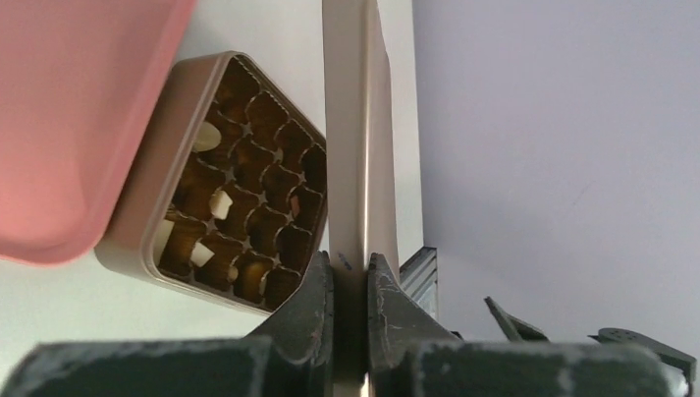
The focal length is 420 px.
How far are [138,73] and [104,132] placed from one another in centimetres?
5.3

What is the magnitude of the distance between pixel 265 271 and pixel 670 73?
27.49 inches

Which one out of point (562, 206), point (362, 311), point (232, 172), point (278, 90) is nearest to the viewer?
point (362, 311)

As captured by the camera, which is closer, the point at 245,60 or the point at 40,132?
the point at 40,132

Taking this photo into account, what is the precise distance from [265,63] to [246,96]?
0.322 feet

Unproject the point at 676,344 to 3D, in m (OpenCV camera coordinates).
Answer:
(0.600, 0.267, 0.746)

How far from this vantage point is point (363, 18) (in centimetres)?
11.1

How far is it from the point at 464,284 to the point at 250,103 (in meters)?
0.699

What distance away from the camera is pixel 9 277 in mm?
250

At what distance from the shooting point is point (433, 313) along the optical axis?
3.043 feet

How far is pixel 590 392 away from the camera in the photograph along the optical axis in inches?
1.20

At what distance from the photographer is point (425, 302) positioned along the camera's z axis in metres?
0.882

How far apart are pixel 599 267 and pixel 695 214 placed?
17.5 cm

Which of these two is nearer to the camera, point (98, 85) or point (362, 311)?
point (362, 311)

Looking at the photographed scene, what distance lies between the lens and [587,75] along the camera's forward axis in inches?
28.06

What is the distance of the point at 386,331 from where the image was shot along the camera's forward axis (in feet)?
0.258

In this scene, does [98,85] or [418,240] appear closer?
[98,85]

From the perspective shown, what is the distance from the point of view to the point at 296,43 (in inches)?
19.00

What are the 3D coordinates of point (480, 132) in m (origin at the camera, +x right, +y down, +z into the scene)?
(0.254, -0.128, 0.819)

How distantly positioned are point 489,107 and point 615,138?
220 millimetres

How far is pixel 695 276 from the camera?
27.82 inches

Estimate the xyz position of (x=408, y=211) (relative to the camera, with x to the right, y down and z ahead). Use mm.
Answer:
(113, 26, 805)

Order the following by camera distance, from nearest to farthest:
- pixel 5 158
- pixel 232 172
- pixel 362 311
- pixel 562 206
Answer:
pixel 362 311 < pixel 5 158 < pixel 232 172 < pixel 562 206
